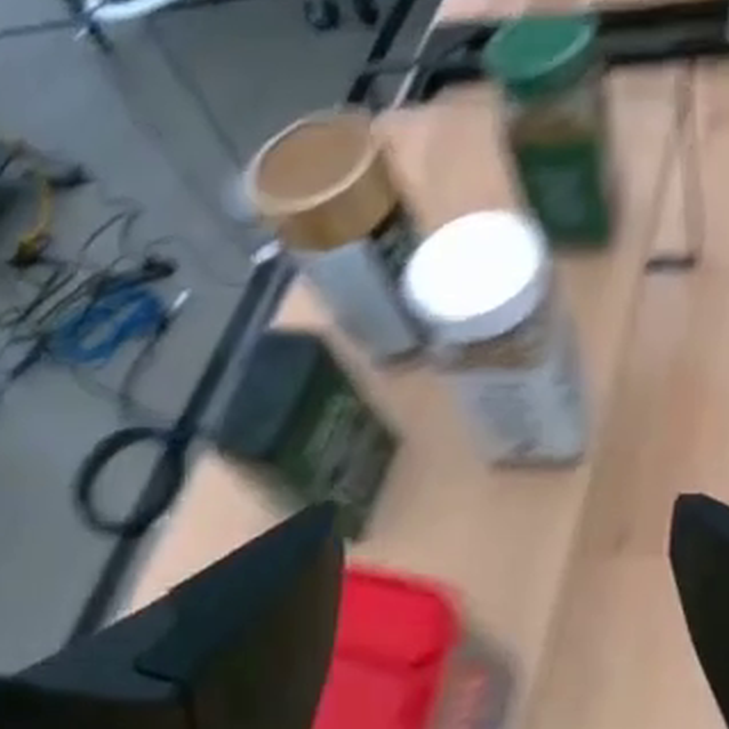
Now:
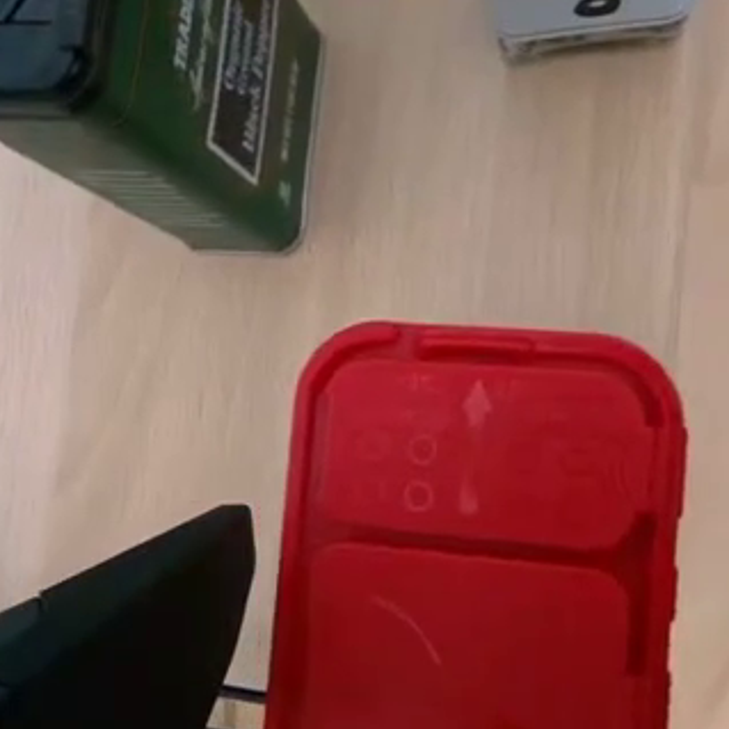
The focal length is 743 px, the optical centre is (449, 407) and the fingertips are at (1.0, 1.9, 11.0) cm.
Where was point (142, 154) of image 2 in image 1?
[288, 485]
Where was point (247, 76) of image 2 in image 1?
[346, 461]
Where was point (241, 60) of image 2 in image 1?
[343, 455]
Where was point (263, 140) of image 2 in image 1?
[352, 487]
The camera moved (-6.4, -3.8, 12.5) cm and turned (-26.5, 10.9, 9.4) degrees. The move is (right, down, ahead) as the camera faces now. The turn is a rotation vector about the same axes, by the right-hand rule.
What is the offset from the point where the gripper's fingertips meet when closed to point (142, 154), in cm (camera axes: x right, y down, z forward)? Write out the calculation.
Match in image 1: (288, 485)
Lens distortion: small
Without the rotation = (288, 485) rotated by (26.5, -10.9, -9.4) degrees = (103, 166)
Parallax in x = 103 - 142 = -39 px
Pixels from centre = 103 - 449 = -346 px
Depth = (focal length × move right - pixels from centre × move ahead) / parallax = (743 × (-6.4) - (-346) × 12.5) / (-39) = (-4755.2 - (-4325)) / (-39) = -430.2 / (-39) = 11.0 cm
Right of the camera = (x - centre x) × depth / focal length = (142 - 449) × 11.0 / 743 = -4.5 cm
Down from the camera = (y - centre y) × depth / focal length = (154 - 407) × 11.0 / 743 = -3.7 cm
From the fingertips = (right, down, depth) - fingertips = (-4.5, -3.7, 11.0) - (1.0, 1.9, 11.0) = (-5.5, -5.6, 0.0) cm
Between the fingers? no
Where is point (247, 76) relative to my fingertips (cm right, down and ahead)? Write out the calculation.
Match in image 1: (346, 461)
Lens distortion: small
Without the rotation = (346, 461) rotated by (26.5, -10.9, -9.4) degrees = (162, 128)
Parallax in x = 162 - 247 = -85 px
Pixels from centre = 162 - 449 = -287 px
Depth = (focal length × move right - pixels from centre × move ahead) / parallax = (743 × (-6.4) - (-287) × 12.5) / (-85) = (-4755.2 - (-3587.5)) / (-85) = -1167.7 / (-85) = 13.7 cm
Right of the camera = (x - centre x) × depth / focal length = (247 - 449) × 13.7 / 743 = -3.7 cm
Down from the camera = (y - centre y) × depth / focal length = (76 - 407) × 13.7 / 743 = -6.1 cm
From the fingertips = (right, down, depth) - fingertips = (-3.7, -6.1, 13.7) - (1.0, 1.9, 11.0) = (-4.7, -8.0, 2.7) cm
Between the fingers? no
